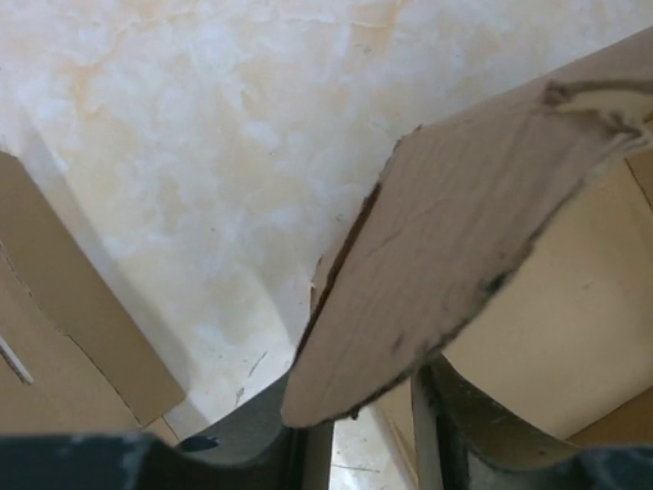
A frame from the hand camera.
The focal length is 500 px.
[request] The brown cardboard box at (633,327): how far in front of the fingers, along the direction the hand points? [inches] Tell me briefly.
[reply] 5.3 inches in the pointing direction.
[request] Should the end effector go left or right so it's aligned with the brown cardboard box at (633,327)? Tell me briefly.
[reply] Right, no doubt.
